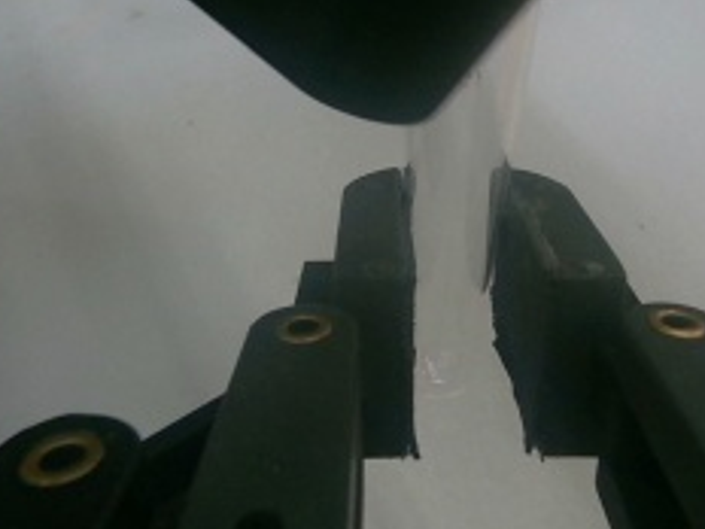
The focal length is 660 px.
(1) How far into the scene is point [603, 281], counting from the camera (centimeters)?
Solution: Approximately 7.4cm
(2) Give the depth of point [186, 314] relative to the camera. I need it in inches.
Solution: Approximately 7.8in
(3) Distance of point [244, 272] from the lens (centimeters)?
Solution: Approximately 20.5cm
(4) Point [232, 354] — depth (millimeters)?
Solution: Approximately 190mm
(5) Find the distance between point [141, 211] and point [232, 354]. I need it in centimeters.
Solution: Approximately 6.1cm
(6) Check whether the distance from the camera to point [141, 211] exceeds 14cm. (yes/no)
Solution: Yes
